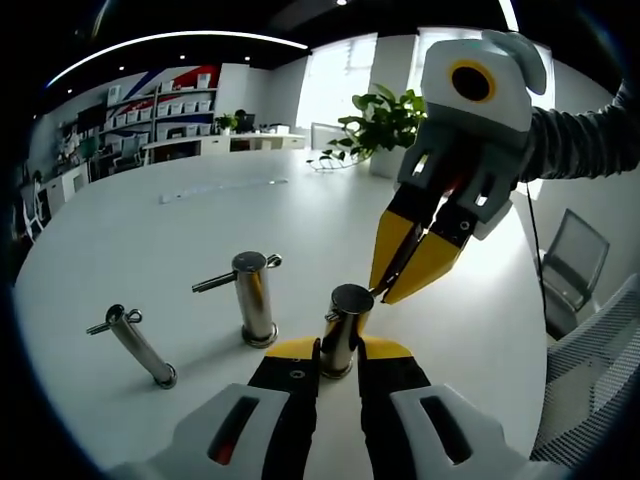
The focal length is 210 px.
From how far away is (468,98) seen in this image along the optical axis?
8.4cm

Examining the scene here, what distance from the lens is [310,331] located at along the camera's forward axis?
0.492 ft

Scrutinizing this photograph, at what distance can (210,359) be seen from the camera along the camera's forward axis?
0.11 m

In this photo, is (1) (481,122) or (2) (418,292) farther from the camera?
(2) (418,292)

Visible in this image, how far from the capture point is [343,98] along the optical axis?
9.913 feet

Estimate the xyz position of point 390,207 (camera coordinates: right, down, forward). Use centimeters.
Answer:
(3.5, -2.3, 12.6)

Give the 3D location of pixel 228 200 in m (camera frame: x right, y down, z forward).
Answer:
(-0.189, -0.079, 0.343)

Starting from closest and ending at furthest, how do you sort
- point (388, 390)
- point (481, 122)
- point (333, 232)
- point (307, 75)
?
1. point (388, 390)
2. point (481, 122)
3. point (333, 232)
4. point (307, 75)

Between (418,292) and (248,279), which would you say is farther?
(418,292)

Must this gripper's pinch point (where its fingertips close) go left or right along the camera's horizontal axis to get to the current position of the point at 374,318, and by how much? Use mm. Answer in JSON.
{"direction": "right", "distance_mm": 31}

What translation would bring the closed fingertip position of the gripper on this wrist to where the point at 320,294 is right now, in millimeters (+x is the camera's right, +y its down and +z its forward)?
(-15, -14, 71)

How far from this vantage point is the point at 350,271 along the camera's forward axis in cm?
22.2

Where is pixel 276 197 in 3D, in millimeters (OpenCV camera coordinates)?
(-108, -89, 384)

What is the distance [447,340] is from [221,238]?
0.27 meters

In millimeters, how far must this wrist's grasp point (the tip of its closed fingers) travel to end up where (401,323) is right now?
77

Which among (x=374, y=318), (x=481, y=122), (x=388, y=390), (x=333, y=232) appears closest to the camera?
(x=388, y=390)

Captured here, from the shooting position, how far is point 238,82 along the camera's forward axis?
366.5 centimetres

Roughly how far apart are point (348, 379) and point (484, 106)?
191 millimetres

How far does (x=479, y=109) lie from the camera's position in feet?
0.28

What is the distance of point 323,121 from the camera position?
3471 millimetres

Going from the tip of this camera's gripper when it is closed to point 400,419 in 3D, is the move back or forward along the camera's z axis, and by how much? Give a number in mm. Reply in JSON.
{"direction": "back", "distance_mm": 71}

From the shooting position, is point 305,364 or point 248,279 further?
point 248,279

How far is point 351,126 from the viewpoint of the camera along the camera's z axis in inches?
25.66

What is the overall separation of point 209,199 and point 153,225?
125mm

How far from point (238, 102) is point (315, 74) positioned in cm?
207.4

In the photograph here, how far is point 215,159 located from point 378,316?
0.82 m

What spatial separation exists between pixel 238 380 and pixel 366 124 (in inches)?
29.99
